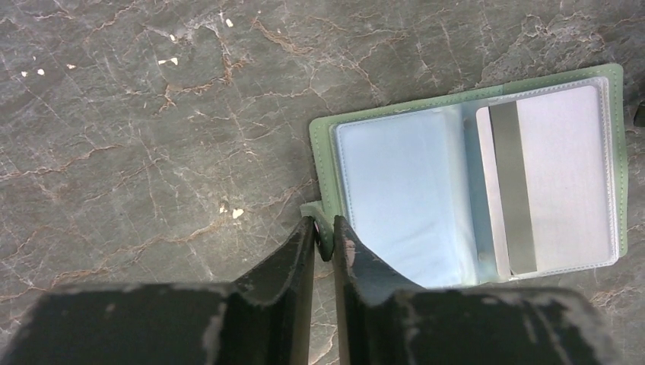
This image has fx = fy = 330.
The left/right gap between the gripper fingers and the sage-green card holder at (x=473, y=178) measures 7.5 centimetres to the right.
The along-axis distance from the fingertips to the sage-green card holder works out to 2.5 centimetres.
